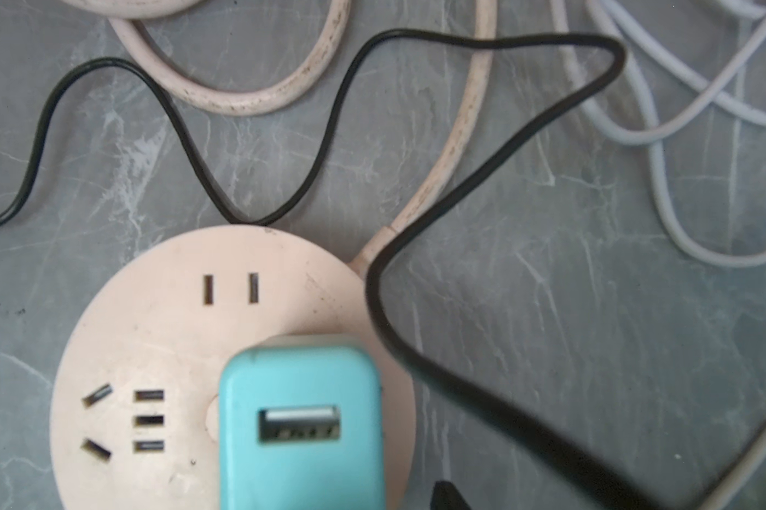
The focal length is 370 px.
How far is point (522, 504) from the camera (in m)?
0.127
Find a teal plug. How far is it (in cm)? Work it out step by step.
Pixel: (300, 395)
Edge pixels: (220, 478), (384, 479)
Span in pixels = sqrt((384 - 220)^2 + (479 - 478)^2) = 164 px
True span ≈ 2.5 cm
Distance = focal length * true span / span in pixels = 370 * 2.5 / 164 = 5.6 cm
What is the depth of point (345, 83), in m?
0.136
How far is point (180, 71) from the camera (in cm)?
13.9
